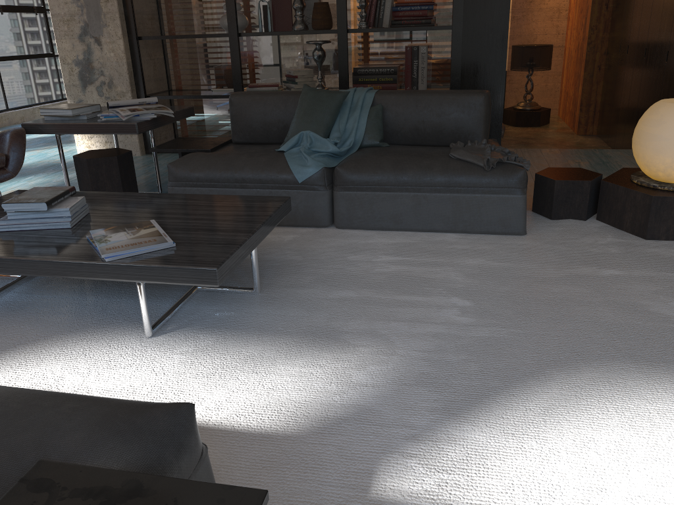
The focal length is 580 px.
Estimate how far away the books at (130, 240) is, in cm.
224.4
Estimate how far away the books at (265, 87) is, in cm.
538.2
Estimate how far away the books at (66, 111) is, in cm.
378.3
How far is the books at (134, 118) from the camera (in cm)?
369.3
